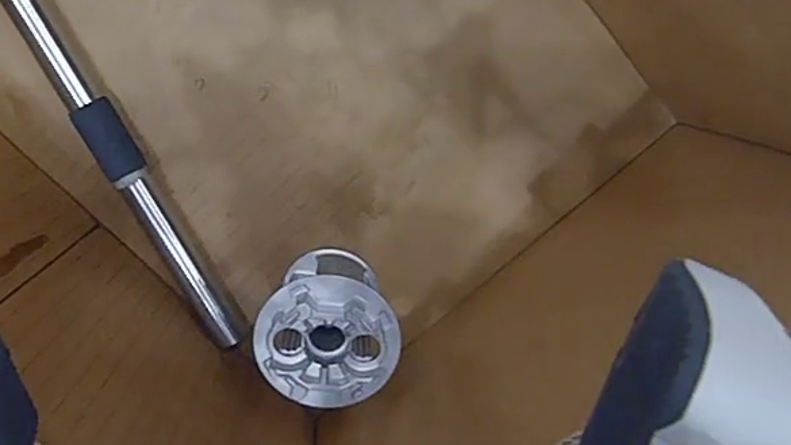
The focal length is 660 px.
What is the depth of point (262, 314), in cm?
25.4
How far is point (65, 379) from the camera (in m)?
0.22
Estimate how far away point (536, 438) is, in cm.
20.1
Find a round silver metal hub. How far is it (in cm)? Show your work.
Pixel: (326, 338)
Edge pixels: (275, 294), (390, 374)
Apparent size = √((390 - 275)² + (374 - 294)²) = 140 px
True size ≈ 5.5 cm
Distance from the camera = focal length × true size / apparent size = 660 × 5.5 / 140 = 25.9 cm
